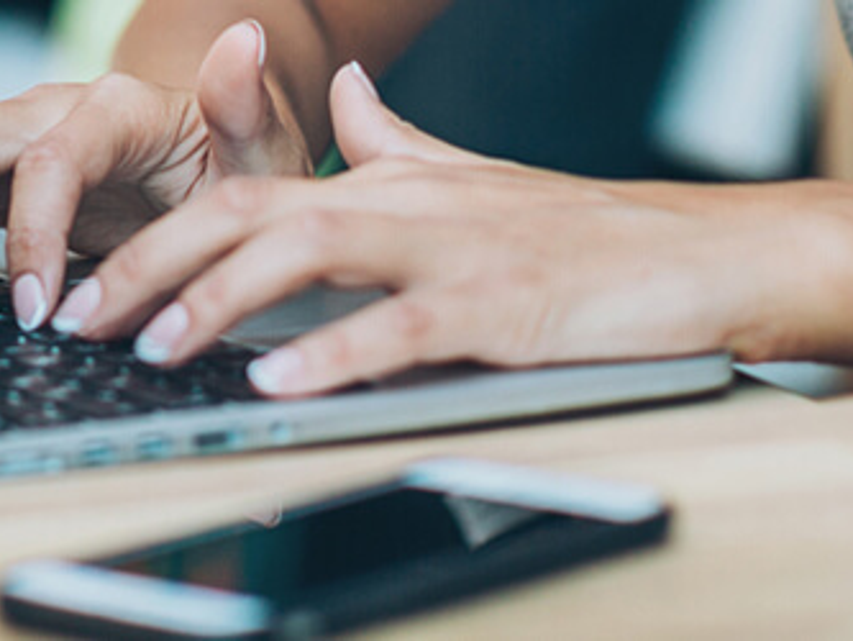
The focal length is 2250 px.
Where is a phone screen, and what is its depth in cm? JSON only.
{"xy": [341, 542], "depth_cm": 38.2}
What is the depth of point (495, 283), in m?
0.531
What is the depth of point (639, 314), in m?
0.535
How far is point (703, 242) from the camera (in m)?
0.547
